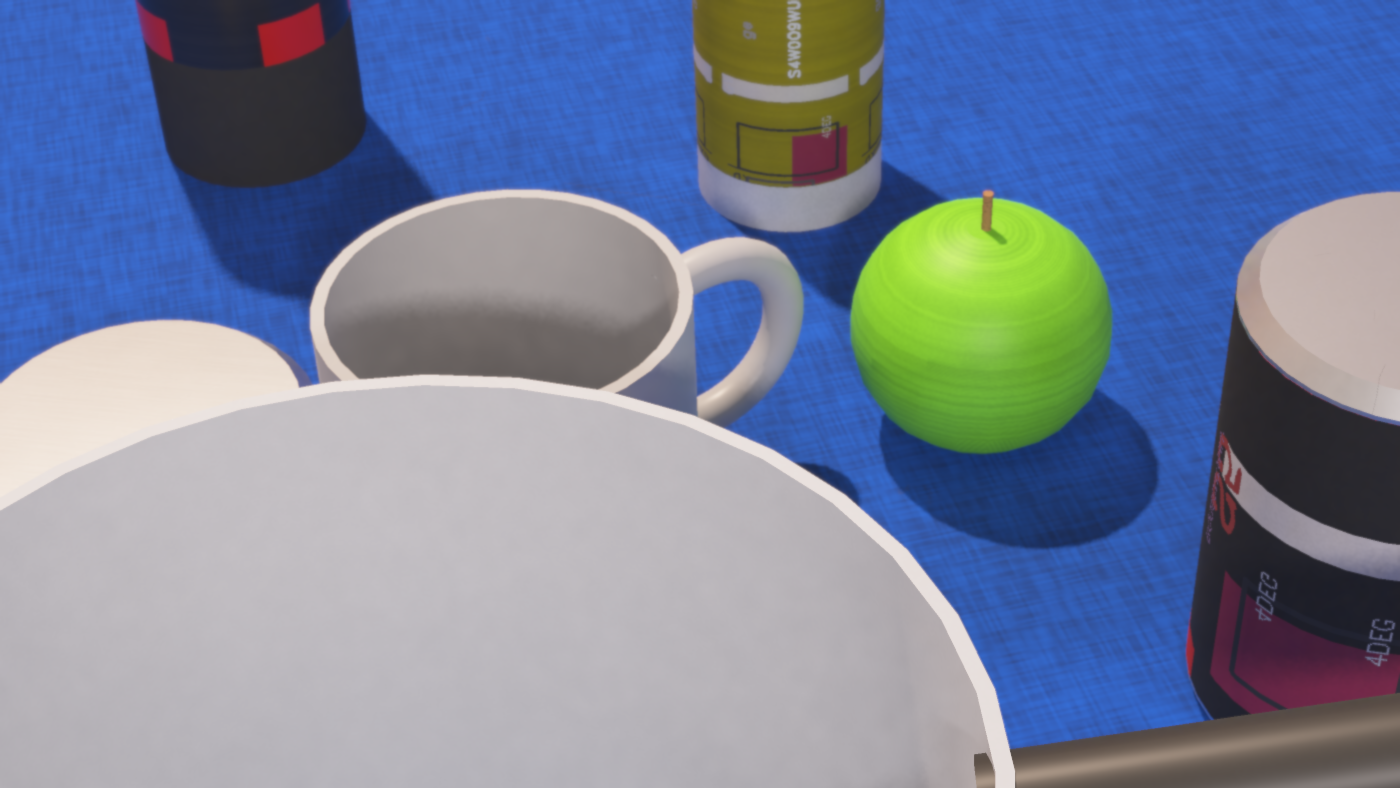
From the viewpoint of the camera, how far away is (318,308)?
0.535m

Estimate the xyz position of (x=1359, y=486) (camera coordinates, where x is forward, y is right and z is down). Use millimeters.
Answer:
(462, 125, 18)

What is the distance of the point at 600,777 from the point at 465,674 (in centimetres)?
3.8

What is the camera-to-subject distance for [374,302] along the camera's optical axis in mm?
563

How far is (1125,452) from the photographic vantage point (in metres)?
0.605

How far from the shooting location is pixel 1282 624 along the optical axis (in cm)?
49.4

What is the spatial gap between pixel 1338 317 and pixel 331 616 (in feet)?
0.673

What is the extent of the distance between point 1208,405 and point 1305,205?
0.095 m

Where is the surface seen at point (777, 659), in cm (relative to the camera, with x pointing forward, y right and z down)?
(46.0, 1.5, 5.0)

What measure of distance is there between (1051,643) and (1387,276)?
125mm

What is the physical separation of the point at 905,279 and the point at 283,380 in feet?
0.492

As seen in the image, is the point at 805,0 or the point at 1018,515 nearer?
the point at 1018,515

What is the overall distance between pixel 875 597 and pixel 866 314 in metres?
0.171

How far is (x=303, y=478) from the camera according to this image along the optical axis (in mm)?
461

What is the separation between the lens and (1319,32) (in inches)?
29.64

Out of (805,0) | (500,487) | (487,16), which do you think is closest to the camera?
(500,487)

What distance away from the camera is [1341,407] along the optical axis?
17.87 inches

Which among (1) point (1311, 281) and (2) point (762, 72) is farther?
(2) point (762, 72)

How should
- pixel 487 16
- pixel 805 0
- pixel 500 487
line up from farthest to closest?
pixel 487 16 → pixel 805 0 → pixel 500 487

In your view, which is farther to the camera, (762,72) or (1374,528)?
(762,72)

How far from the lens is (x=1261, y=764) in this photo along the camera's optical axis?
1.204 ft

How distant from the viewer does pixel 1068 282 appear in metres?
0.574

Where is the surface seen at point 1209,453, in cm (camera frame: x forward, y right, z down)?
(60.4, 12.6, 1.5)
